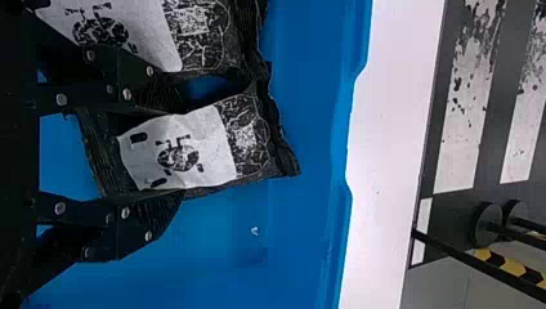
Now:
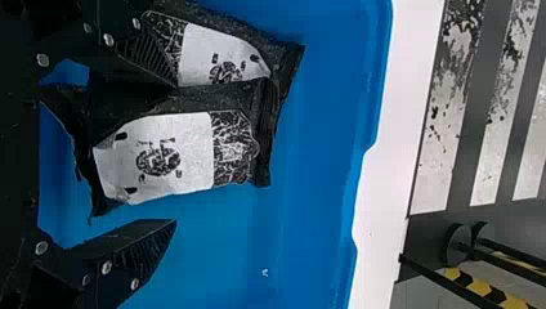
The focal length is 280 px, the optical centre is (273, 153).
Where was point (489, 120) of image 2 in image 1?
[521, 90]
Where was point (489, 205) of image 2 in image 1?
[522, 182]
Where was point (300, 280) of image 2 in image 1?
[292, 236]
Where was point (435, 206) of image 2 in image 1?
[462, 184]
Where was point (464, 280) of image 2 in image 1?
[495, 260]
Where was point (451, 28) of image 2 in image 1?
out of view
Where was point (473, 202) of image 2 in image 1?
[503, 179]
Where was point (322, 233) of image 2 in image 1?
[312, 181]
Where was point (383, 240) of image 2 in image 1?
[392, 200]
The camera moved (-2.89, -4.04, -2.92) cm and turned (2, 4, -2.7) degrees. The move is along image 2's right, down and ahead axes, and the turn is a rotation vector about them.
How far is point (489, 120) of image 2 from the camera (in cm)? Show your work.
Same point in image 1: (521, 90)
Lens distortion: small
Without the rotation = (521, 90) rotated by (-2, -4, 2.7) degrees = (489, 114)
Parallax in y = 114 - 120 = -6 px, too small to triangulate
Depth: about 200.0 cm
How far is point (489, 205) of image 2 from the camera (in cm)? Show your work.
Same point in image 1: (522, 182)
Lens distortion: small
Without the rotation = (522, 182) rotated by (-2, -4, 2.7) degrees = (488, 201)
Parallax in y = 201 - 205 = -4 px, too small to triangulate
Depth: about 224.1 cm
